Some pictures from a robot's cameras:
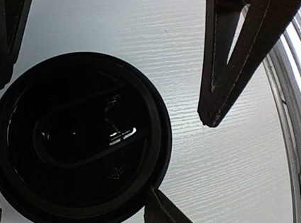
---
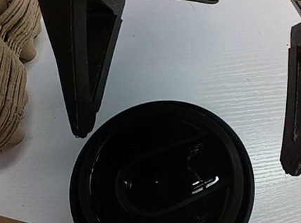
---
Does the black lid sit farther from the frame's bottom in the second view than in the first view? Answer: No.
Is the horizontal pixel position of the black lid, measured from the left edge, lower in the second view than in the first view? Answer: No.
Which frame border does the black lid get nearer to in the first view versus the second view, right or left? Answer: Left.
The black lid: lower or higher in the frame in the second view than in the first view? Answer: Lower.
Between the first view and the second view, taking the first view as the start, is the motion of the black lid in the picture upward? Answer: No.
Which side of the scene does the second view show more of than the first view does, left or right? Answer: Left.
